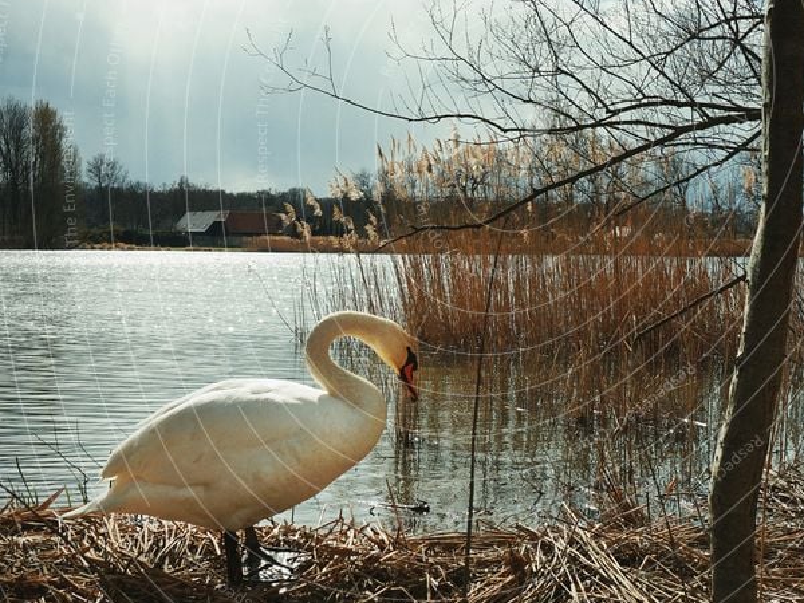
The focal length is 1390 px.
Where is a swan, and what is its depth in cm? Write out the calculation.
Pixel: (257, 440)
Edge pixels: (64, 517), (416, 354)
Apparent size = √((416 - 64)² + (517 - 354)²) = 388 px
Real size ≈ 117.4 cm
Distance from the camera = focal length × real size / apparent size = 1390 × 117.4 / 388 = 420.6 cm
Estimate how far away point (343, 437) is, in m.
4.301
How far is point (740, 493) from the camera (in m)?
3.325
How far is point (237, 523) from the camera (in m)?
4.211
